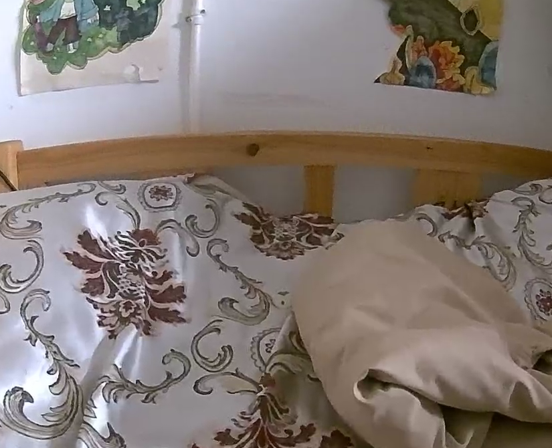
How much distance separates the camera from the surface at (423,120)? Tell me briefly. From the lens, the surface at (423,120) is about 847mm away.
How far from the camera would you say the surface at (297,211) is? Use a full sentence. As far as I can tell, the surface at (297,211) is 807mm from the camera.
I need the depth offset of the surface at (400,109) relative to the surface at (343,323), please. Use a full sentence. The camera's distance to the surface at (400,109) is greater than its distance to the surface at (343,323) by 445mm.
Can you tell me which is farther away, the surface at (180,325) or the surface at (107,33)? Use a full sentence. Of the surface at (180,325) and the surface at (107,33), the one sitting further away is the surface at (107,33).
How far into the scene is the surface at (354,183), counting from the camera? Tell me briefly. The depth of the surface at (354,183) is 810mm.
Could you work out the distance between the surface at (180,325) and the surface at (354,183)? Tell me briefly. The surface at (180,325) and the surface at (354,183) are 409mm apart.
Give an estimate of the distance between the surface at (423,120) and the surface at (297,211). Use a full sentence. The Euclidean distance from the surface at (423,120) to the surface at (297,211) measures 283mm.
